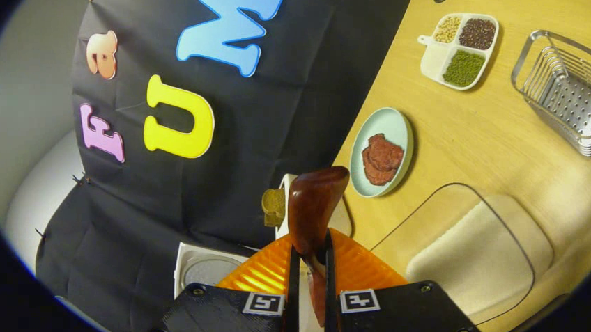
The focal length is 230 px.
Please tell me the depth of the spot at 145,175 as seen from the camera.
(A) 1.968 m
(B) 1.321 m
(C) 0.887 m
(C) 0.887 m

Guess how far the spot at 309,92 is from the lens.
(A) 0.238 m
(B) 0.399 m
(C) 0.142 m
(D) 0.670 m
(D) 0.670 m

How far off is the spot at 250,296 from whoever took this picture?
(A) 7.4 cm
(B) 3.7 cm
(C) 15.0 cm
(A) 7.4 cm

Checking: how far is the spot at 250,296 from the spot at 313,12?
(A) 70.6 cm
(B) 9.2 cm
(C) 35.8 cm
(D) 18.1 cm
(A) 70.6 cm

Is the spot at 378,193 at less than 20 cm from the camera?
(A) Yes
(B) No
(B) No

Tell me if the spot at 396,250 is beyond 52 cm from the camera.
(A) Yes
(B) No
(B) No

